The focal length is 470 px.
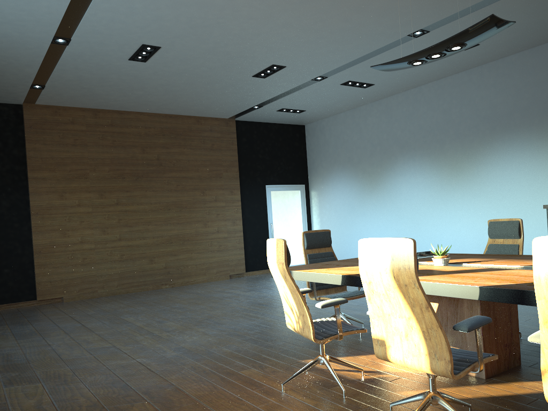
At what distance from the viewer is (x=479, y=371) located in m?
2.46

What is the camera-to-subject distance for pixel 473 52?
7.49m

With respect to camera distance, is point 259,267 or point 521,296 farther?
point 259,267

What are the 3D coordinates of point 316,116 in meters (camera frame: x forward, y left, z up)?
(11.45, -1.03, 2.67)

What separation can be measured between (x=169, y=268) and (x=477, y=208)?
620 centimetres

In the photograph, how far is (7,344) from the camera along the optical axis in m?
5.66

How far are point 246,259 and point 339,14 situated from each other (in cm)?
661

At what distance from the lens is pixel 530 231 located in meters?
7.67

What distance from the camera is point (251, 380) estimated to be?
3777 mm

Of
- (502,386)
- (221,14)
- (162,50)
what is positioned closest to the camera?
(502,386)

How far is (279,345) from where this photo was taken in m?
4.76

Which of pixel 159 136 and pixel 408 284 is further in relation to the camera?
pixel 159 136

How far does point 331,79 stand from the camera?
8445 mm

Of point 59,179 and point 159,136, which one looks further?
point 159,136

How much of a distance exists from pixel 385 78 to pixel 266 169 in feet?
13.1

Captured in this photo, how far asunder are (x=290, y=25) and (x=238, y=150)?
5380mm

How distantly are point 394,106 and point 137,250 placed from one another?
20.0 ft

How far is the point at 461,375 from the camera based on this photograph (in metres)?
2.44

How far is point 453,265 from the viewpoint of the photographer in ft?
12.7

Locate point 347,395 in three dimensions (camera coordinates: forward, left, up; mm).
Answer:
(3322, -516, -1176)

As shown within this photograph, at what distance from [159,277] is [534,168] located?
7.28 m

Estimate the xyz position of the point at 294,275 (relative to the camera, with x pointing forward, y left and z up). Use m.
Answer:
(4.22, -0.18, -0.43)

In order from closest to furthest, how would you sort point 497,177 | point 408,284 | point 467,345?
point 408,284 < point 467,345 < point 497,177
